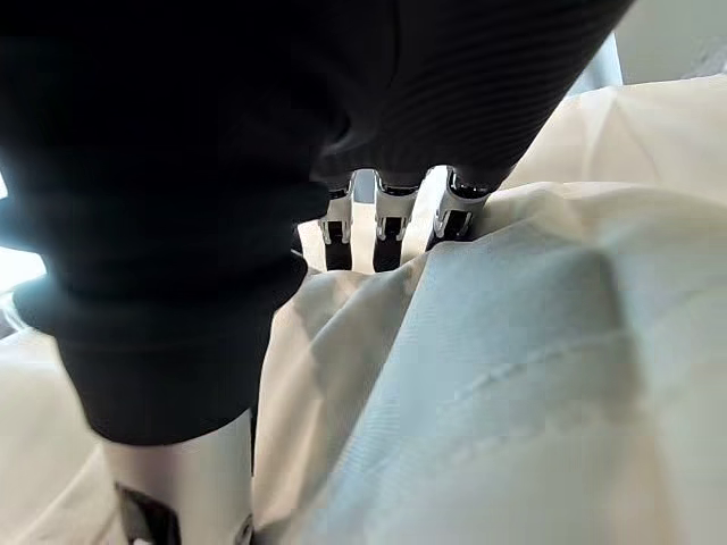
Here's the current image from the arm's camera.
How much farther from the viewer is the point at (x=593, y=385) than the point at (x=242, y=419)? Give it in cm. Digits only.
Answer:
5.9
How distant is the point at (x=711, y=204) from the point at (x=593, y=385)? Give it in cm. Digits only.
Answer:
8.2
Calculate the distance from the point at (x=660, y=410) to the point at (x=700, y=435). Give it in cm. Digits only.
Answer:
1.4
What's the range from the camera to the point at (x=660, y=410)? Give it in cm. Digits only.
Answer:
8.5
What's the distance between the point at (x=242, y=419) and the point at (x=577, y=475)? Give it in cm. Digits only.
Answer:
7.7
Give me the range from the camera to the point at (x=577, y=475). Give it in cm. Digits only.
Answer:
7.9
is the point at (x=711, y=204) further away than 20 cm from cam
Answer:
Nope.
